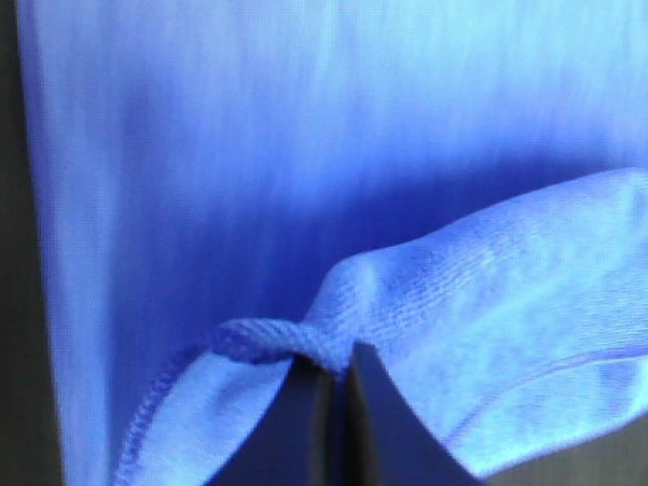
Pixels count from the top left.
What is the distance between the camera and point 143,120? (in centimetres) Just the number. 19.3
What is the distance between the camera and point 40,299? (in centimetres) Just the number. 18.8
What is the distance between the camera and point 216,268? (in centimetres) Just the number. 20.8
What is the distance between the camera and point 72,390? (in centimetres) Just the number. 19.2
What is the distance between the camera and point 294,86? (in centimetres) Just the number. 21.5
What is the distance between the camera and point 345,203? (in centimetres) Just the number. 22.8
